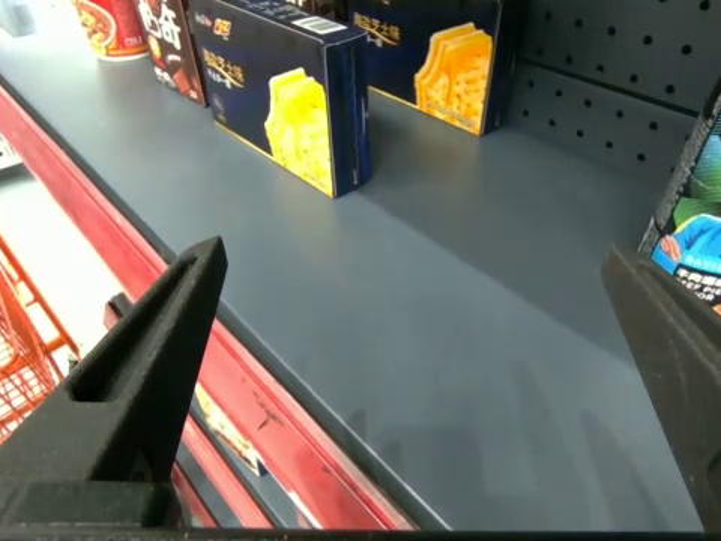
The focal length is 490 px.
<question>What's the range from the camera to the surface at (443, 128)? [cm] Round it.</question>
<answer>around 39 centimetres</answer>
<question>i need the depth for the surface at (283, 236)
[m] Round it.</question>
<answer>around 0.30 metres</answer>
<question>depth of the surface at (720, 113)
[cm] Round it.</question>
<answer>around 19 centimetres</answer>
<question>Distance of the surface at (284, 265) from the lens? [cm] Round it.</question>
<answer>around 28 centimetres</answer>
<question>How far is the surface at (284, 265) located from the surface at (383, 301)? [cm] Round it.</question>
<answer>around 6 centimetres</answer>
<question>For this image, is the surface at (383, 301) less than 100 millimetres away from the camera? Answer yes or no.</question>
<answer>no</answer>
